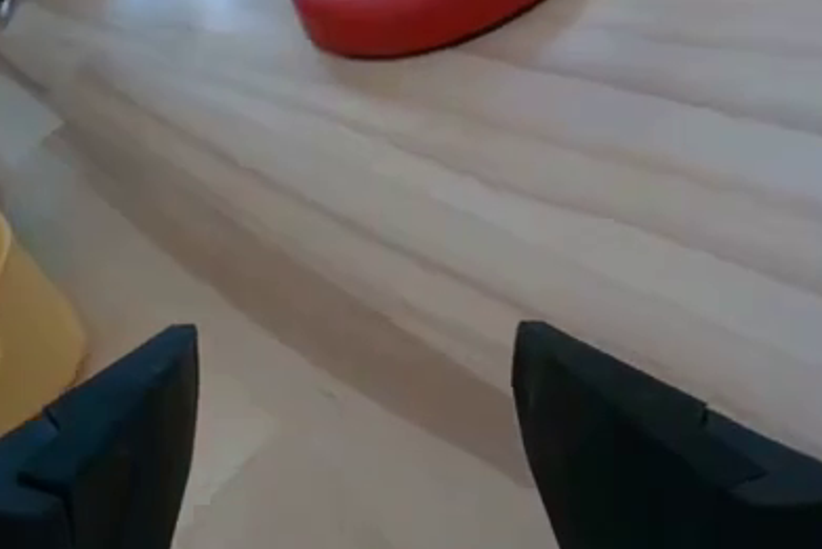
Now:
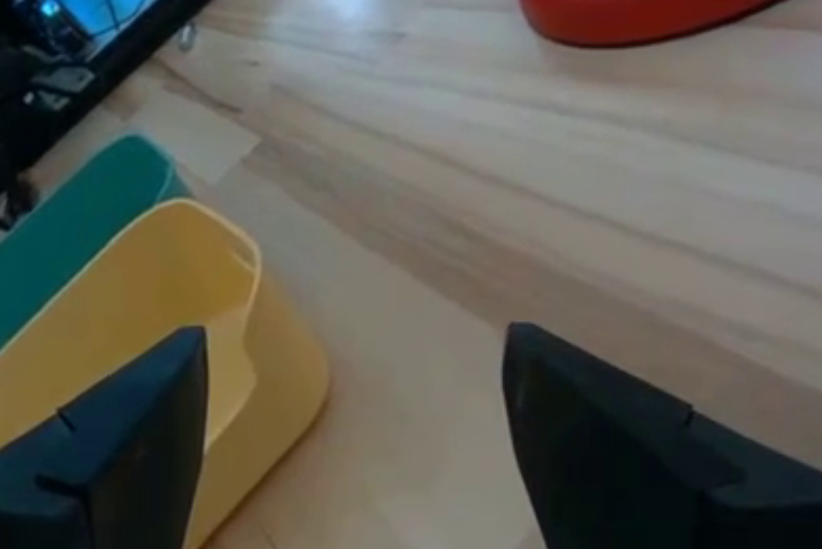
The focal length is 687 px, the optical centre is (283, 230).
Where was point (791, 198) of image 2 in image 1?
[467, 202]
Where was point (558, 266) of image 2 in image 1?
[291, 254]
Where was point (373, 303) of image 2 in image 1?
[137, 285]
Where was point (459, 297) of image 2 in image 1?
[209, 281]
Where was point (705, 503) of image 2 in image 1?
on the gripper
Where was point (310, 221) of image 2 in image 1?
[94, 206]
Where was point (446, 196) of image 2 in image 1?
[214, 187]
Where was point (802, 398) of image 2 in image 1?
[442, 367]
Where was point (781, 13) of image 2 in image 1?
[491, 43]
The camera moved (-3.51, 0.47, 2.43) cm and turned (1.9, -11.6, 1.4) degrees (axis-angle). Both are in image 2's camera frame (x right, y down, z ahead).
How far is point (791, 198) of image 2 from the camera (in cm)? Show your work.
Same point in image 1: (467, 202)
Lens distortion: small
With the camera's turn undone = (467, 202) rotated by (-1.9, 11.6, -1.4) degrees = (626, 217)
Disparity in x = 626 - 791 = -165 px
Pixels from centre = 626 - 283 = 343 px
Depth = (focal length · move right - pixels from centre · move ahead) / disparity = (687 · (-3.51) - 343 · 2.43) / (-165) = (-2411.37 - 833.49) / (-165) = -3244.86 / (-165) = 19.7 cm
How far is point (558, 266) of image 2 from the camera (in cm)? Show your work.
Same point in image 1: (291, 254)
Lens distortion: small
With the camera's turn undone = (291, 254) rotated by (-1.9, 11.6, -1.4) degrees = (433, 276)
Disparity in x = 433 - 558 = -125 px
Pixels from centre = 433 - 283 = 150 px
Depth = (focal length · move right - pixels from centre · move ahead) / disparity = (687 · (-3.51) - 150 · 2.43) / (-125) = (-2411.37 - 364.5) / (-125) = -2775.87 / (-125) = 22.2 cm
